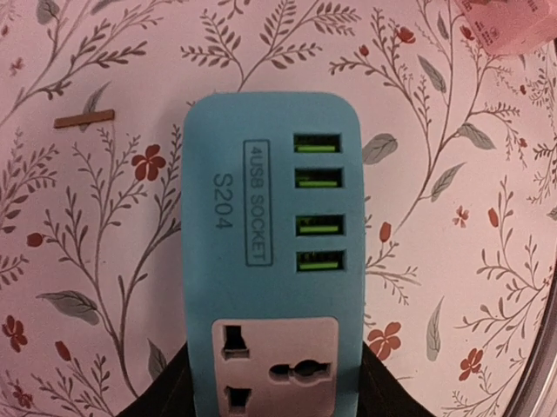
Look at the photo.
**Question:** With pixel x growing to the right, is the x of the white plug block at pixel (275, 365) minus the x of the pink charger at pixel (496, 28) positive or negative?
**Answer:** negative

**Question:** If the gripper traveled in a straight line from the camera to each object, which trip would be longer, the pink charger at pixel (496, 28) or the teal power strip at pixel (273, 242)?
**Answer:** the pink charger

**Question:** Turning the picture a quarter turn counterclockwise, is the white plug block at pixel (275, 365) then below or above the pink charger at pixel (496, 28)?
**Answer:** below

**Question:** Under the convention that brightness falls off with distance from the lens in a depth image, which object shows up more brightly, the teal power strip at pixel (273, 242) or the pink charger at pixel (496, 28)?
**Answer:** the teal power strip

